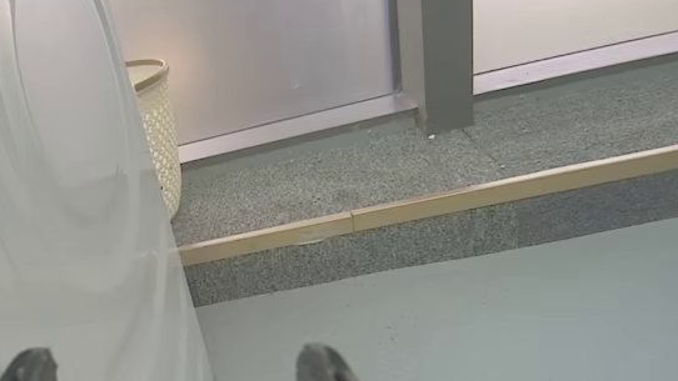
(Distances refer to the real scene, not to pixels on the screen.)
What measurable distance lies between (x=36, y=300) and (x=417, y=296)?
28.90 inches

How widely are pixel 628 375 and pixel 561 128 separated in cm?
48.3

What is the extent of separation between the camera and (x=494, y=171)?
1.059 meters

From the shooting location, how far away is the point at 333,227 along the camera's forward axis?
1008 millimetres

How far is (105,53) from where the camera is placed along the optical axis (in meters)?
0.550

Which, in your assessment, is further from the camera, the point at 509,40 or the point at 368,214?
the point at 509,40

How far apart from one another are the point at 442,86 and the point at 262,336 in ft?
1.811

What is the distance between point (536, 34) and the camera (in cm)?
128.7

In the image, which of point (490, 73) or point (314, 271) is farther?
point (490, 73)

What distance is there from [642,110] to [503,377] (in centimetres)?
58.4

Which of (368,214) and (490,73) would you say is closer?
(368,214)

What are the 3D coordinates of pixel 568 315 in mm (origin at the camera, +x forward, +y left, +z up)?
(898, -296, -169)

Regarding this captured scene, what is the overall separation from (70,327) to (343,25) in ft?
3.149

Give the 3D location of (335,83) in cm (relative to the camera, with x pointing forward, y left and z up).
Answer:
(125.2, 1.3, 20.3)

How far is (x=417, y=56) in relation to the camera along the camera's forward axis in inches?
46.22

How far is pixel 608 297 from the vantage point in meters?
0.924

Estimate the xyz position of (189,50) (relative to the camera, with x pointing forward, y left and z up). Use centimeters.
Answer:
(116.7, 27.9, 26.4)

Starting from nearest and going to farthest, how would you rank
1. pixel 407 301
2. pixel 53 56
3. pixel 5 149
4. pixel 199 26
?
pixel 5 149
pixel 53 56
pixel 407 301
pixel 199 26

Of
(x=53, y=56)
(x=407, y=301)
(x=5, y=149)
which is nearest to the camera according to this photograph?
(x=5, y=149)

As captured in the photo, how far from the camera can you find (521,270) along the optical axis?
1.005 meters

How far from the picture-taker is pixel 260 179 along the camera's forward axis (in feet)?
3.795

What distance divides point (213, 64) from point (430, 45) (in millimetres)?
383

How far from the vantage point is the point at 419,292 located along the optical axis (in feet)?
3.218
